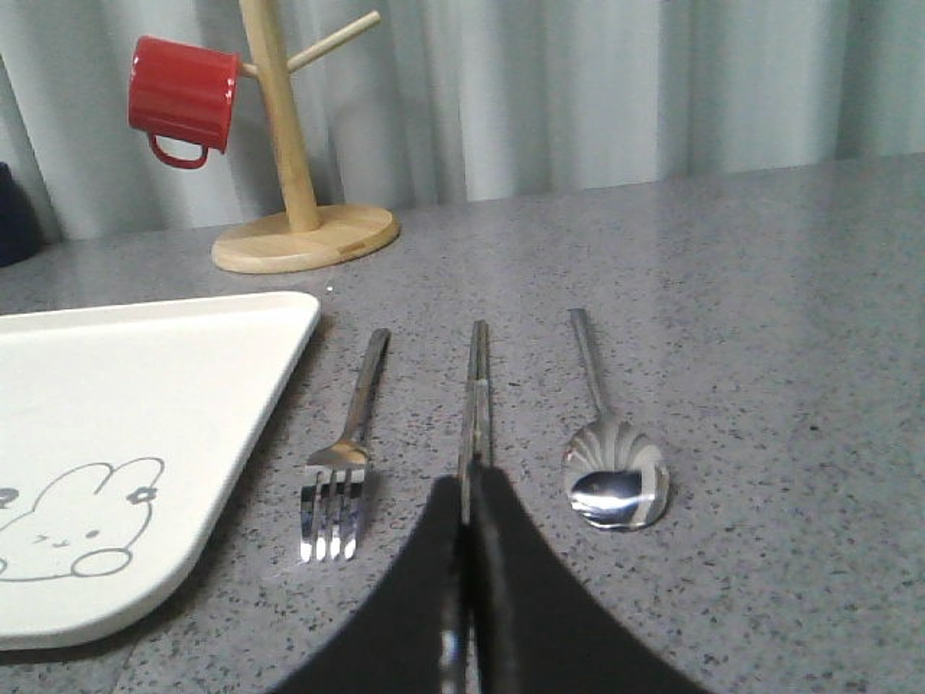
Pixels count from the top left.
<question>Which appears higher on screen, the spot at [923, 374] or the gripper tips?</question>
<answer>the spot at [923, 374]</answer>
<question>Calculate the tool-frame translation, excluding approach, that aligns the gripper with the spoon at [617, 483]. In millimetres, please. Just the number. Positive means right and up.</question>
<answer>52, -67</answer>
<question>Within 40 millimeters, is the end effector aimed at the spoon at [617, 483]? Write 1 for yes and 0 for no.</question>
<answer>0</answer>
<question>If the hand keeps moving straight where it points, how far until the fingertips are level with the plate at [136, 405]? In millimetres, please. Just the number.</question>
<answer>219</answer>
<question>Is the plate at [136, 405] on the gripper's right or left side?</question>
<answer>left</answer>
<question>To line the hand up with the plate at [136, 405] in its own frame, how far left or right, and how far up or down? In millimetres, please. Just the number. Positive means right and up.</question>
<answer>-163, -88</answer>
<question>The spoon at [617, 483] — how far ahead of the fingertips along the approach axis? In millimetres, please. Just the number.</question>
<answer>117</answer>
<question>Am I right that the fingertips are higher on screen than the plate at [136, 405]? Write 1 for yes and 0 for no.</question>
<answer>0</answer>
